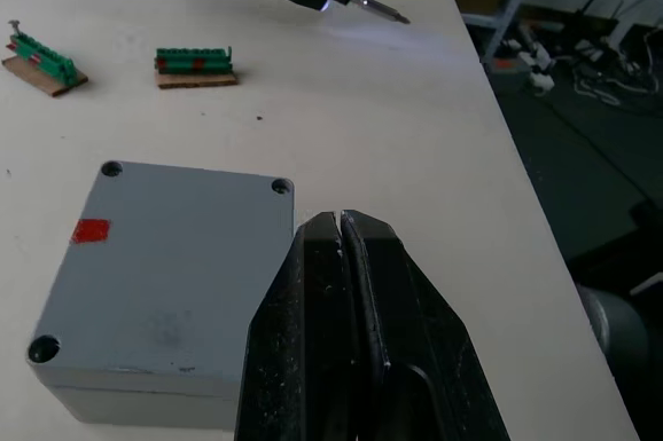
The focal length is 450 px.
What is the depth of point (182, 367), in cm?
12.3
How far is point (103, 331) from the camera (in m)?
0.13
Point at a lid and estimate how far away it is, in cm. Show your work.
Location: (170, 260)
Endpoints: (150, 391), (173, 168)
Size in pixels = sqrt((173 - 150)^2 + (391 - 168)^2) = 224 px
Real size: about 7.7 cm
Distance from the camera = focal length * real size / size in pixels = 450 * 7.7 / 224 = 15.5 cm
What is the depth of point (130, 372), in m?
0.12
